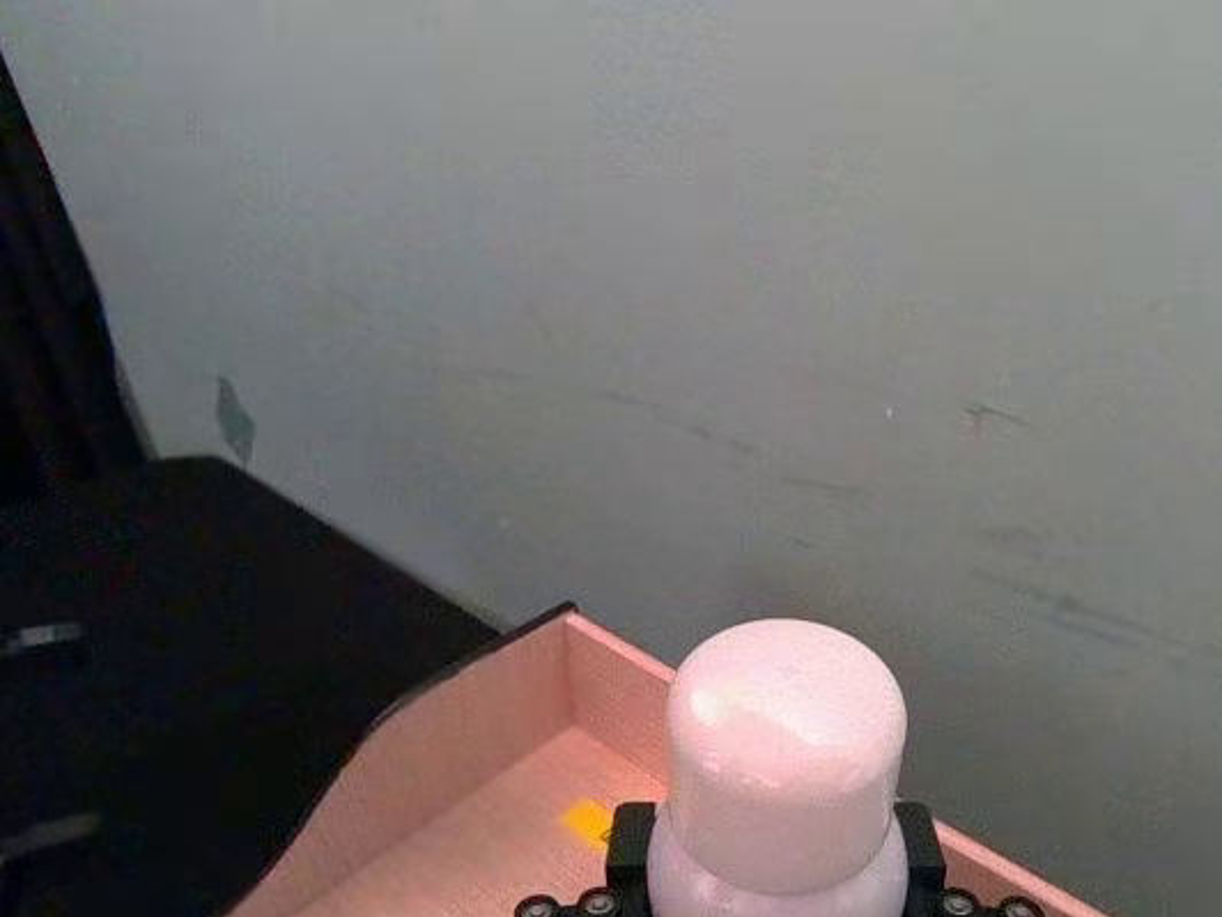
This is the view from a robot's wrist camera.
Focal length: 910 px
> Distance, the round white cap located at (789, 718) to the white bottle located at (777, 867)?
Approximately 2.1 cm.
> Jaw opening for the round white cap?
Approximately 3.1 cm.
